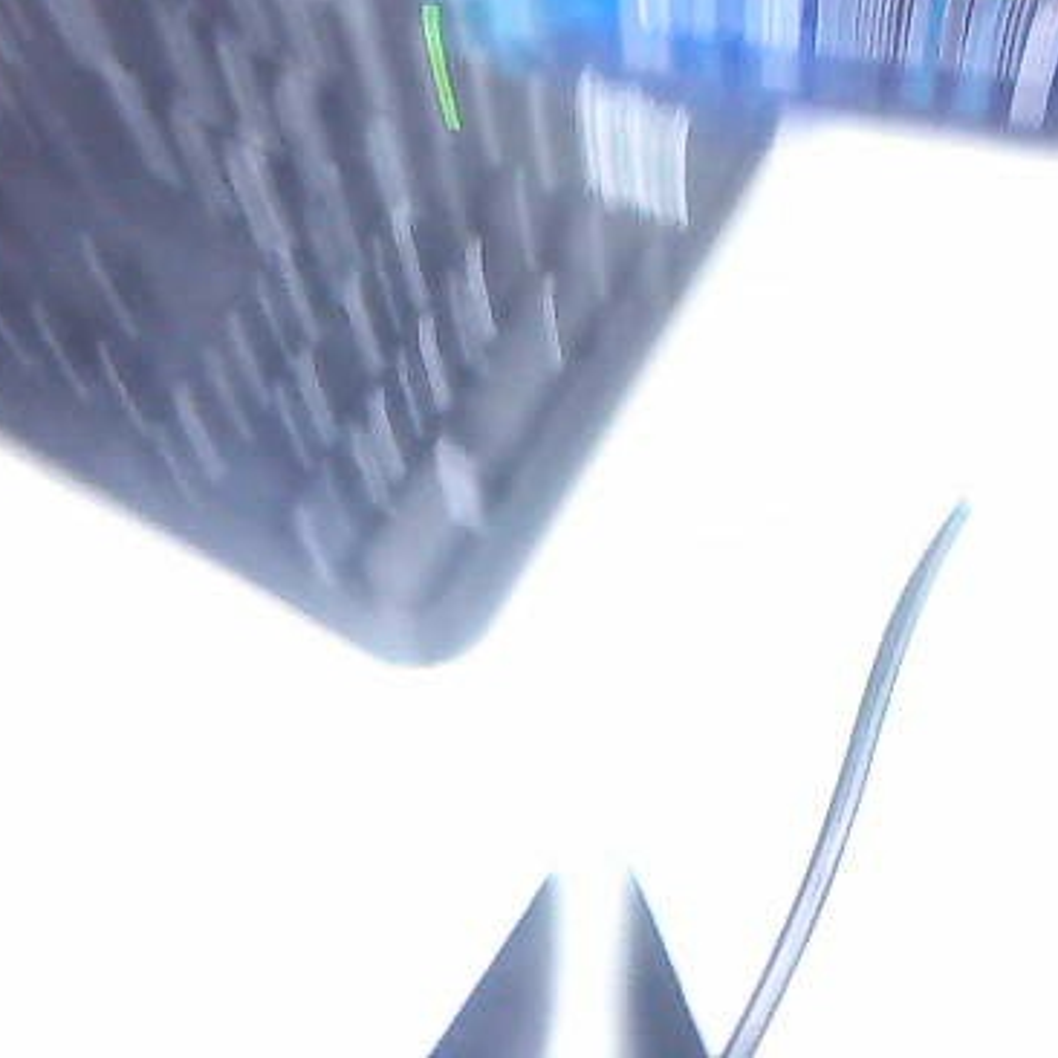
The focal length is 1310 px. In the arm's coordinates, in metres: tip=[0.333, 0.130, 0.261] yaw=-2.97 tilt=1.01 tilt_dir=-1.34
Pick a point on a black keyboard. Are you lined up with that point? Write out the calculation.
Black keyboard: at (134, 189)
Going straight down, the gripper lands at: (765, 956)
Offset right in the picture: about -0.141 m
Offset up in the picture: about 0.155 m
Picture right, in the arm's axes = (cos(yaw), sin(yaw)) = (cos(-2.97), sin(-2.97)) = (-0.985, -0.171)
Picture up, in the arm's axes = (-sin(yaw), cos(yaw)) = (0.171, -0.985)
Move = offset right * picture right + offset up * picture up = -0.141 * (-0.985, -0.171) + 0.155 * (0.171, -0.985) = (0.165, -0.129) m
Target = tip + move = (0.333, 0.130) + (0.165, -0.129) = (0.498, 0.001) m
Distance to move = sqrt(0.165^2 + (-0.129)^2) = 0.209 m
Lined up (within 0.02 m)? 0.209 >= 0.02, so no
